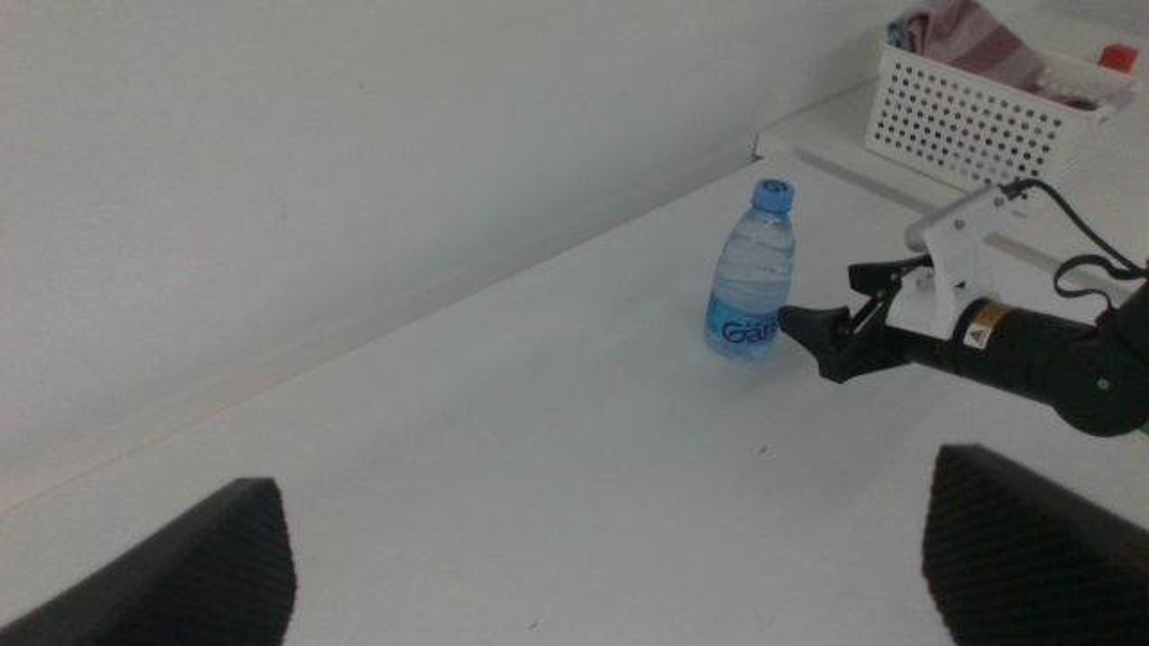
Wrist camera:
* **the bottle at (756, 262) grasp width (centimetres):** 5.9
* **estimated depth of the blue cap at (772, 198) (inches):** 25.0
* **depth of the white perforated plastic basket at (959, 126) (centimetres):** 91.6
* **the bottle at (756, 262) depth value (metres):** 0.655
